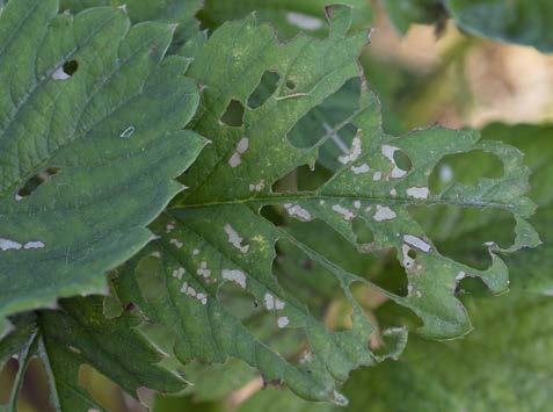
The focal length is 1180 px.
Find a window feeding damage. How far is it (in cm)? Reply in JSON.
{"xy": [304, 21], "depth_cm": 22.0}
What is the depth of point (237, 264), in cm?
18.3
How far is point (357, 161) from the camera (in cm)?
18.2
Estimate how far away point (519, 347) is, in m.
0.220
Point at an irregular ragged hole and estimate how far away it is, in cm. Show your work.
Position in the image: (465, 229)
Edges: (409, 214), (514, 239)
Size in pixels = √((514 − 409)² + (239 − 214)²) = 108 px
Actual size ≈ 2.1 cm
Distance from the camera = focal length × actual size ÷ size in pixels = 1180 × 2.1 ÷ 108 = 22.9 cm
